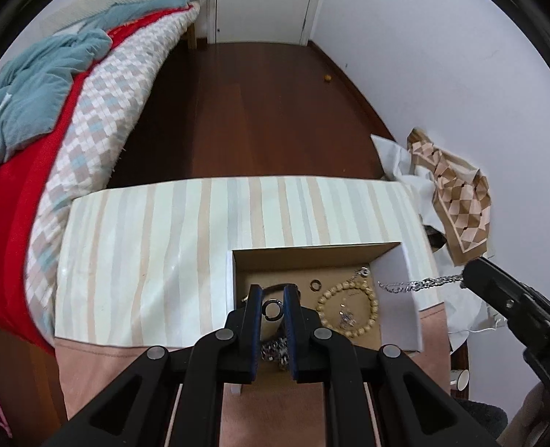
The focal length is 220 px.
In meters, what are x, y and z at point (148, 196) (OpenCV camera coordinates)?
(-0.174, -0.039, 0.271)

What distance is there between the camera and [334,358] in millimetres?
65

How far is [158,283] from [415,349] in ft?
0.931

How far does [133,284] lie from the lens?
21.9cm

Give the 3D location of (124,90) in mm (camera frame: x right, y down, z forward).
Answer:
(-360, -328, 377)

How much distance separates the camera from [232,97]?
3.594 ft

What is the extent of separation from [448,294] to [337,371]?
77.0 centimetres

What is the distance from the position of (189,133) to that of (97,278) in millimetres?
893

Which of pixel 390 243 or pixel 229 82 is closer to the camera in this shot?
pixel 390 243

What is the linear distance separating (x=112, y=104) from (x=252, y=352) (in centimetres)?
54.0

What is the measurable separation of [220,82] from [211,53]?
1.955ft

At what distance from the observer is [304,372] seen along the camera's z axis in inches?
2.53

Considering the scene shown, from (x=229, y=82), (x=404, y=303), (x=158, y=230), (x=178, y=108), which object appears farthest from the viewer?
(x=229, y=82)

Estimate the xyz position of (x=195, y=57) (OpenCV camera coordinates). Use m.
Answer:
(-0.622, -1.328, 1.332)

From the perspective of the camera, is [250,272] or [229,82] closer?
[250,272]

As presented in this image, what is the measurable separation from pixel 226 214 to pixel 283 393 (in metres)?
0.222

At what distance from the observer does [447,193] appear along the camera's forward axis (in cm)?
64.1

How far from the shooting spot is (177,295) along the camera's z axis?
21.9cm

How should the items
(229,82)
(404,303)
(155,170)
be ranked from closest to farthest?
(404,303)
(155,170)
(229,82)

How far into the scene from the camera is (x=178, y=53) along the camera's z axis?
4.512 feet

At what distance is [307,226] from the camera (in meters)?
0.284

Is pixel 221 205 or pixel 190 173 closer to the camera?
pixel 221 205

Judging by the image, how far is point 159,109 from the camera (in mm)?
993
